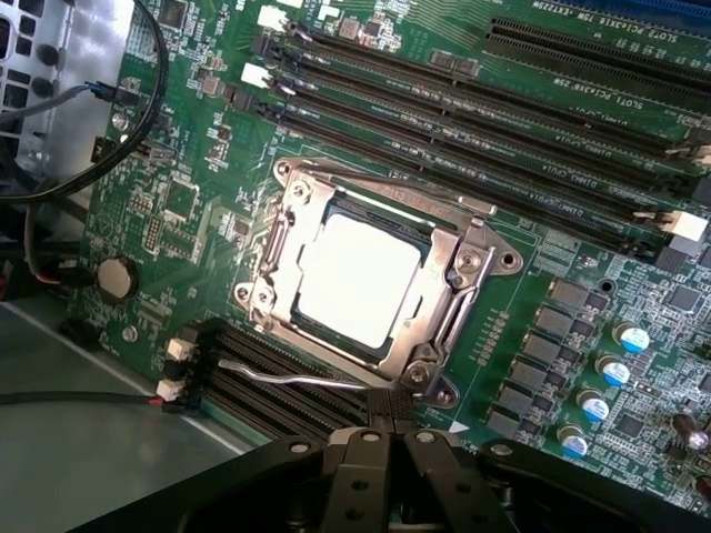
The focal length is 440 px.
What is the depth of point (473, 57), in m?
0.15
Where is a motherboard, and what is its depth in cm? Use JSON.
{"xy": [577, 254], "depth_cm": 14.5}
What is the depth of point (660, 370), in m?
0.14
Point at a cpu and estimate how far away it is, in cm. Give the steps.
Pixel: (359, 278)
Edge pixels: (330, 328), (377, 227)
Span in the image = sqrt((377 - 330)^2 + (328 - 227)^2) = 111 px
Actual span ≈ 4.3 cm
Depth = focal length * actual span / span in the image = 440 * 4.3 / 111 = 17.0 cm
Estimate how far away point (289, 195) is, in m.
0.17
